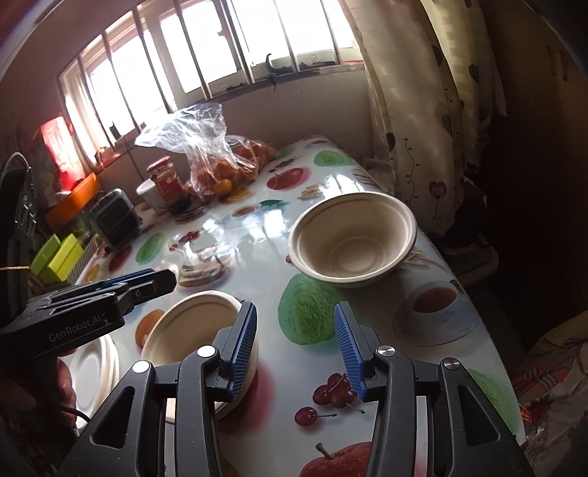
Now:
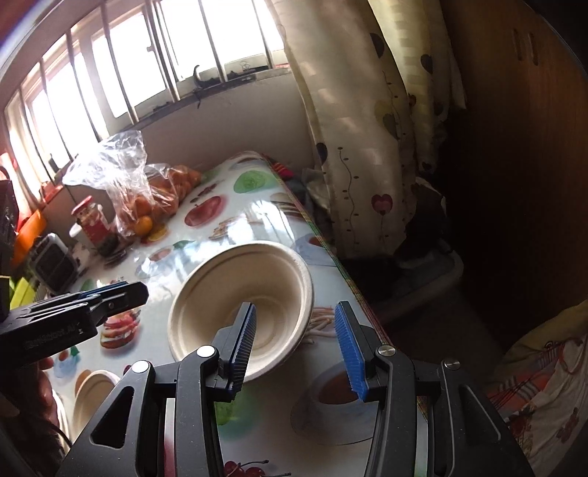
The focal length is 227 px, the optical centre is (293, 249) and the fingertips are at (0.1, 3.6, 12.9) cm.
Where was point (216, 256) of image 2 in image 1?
[327, 201]
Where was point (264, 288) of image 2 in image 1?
[364, 230]
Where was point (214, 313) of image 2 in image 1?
[320, 247]
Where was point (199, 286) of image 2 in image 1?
[311, 222]
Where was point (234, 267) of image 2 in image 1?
[340, 211]
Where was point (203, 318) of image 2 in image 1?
[311, 248]
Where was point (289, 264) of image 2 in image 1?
[395, 209]
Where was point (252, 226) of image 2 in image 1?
[341, 191]
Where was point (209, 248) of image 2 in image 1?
[300, 205]
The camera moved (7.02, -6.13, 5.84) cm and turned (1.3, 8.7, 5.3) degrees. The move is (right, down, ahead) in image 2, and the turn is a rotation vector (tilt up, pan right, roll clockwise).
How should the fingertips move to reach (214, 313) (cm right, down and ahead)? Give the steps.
Same point in image 1: (320, 247)
Lens distortion: too large to triangulate
Depth by eye ~ 20.5 cm
Right of the camera ~ -7.7 cm
Down from the camera ~ 6.2 cm
Offset = (right, down, depth) - fingertips = (-7.7, 6.2, 20.5) - (0.1, 3.6, 12.9) = (-7.8, 2.6, 7.6) cm
If I closed now, would that point be between the fingertips? no
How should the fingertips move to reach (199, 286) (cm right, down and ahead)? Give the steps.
Same point in image 1: (311, 222)
Lens distortion: too large to triangulate
Depth by eye ~ 20.3 cm
Right of the camera ~ -9.1 cm
Down from the camera ~ 3.5 cm
Offset = (right, down, depth) - fingertips = (-9.1, 3.5, 20.3) - (0.1, 3.6, 12.9) = (-9.2, -0.1, 7.4) cm
If I closed now, would that point be between the fingertips? no
